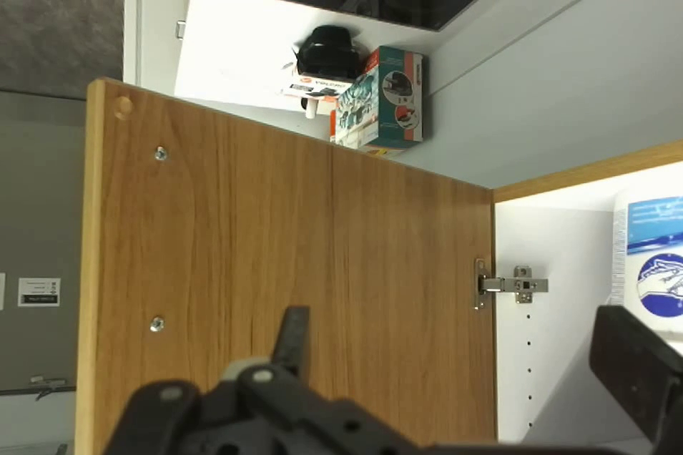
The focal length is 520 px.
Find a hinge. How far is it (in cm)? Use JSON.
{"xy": [519, 285], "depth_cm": 55.0}
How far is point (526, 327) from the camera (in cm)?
55.0
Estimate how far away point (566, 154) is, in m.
0.981
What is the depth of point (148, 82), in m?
1.781
